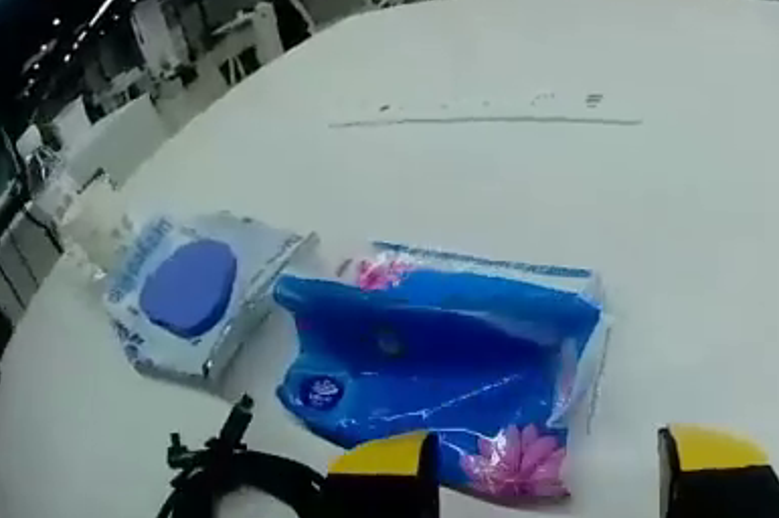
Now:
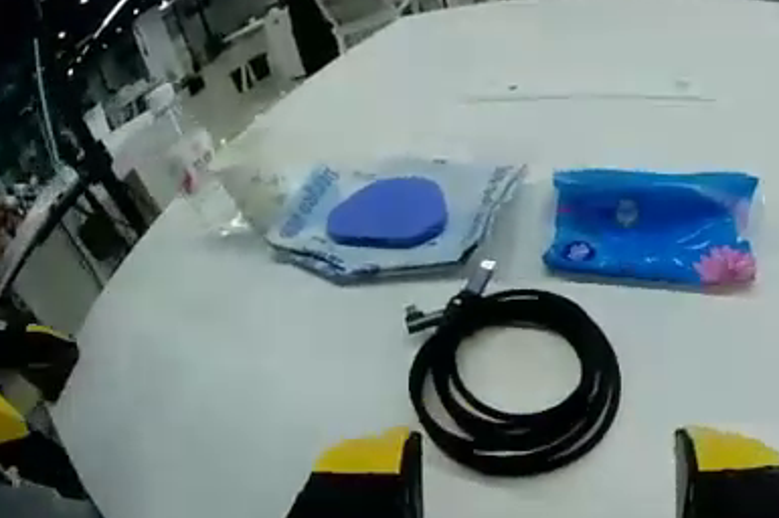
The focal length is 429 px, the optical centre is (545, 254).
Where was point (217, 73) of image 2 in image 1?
[210, 65]
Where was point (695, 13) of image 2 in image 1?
[652, 9]
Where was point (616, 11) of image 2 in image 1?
[558, 12]
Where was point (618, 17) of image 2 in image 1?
[557, 19]
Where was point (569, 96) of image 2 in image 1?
[433, 122]
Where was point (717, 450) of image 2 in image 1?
on the gripper
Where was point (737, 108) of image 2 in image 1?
[654, 137]
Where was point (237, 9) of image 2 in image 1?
out of view
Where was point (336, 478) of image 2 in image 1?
on the gripper
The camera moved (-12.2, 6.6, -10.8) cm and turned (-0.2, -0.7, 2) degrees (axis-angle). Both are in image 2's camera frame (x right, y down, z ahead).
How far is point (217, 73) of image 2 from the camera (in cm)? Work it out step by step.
In image 1: (210, 65)
Lens distortion: too large to triangulate
Depth by eye ≈ 387.0 cm
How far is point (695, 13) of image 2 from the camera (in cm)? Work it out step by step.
In image 1: (652, 9)
Lens distortion: too large to triangulate
Depth by eye ≈ 68.7 cm
